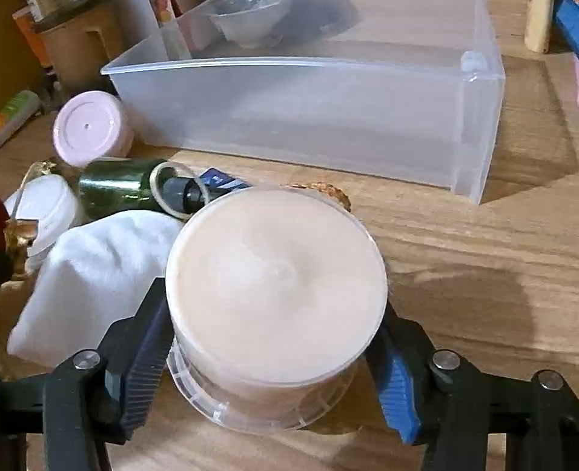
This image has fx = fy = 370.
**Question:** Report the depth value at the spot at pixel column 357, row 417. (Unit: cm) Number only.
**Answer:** 13.2

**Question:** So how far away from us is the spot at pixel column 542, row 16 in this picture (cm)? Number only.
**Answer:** 25.6

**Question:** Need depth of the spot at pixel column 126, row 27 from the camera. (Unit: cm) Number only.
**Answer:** 35.5

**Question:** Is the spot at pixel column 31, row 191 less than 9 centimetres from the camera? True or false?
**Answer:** false

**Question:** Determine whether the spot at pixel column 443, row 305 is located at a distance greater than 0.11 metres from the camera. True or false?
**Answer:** true

